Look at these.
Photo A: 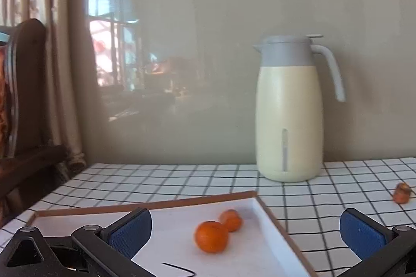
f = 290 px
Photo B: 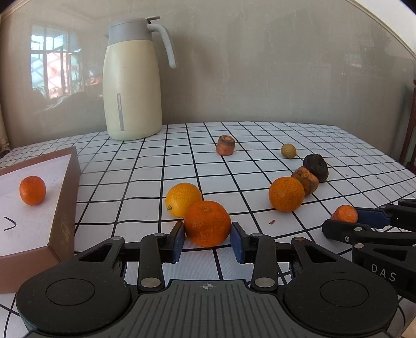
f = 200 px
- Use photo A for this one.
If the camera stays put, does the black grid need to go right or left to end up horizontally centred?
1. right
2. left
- 2
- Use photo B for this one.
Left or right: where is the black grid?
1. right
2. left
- 2
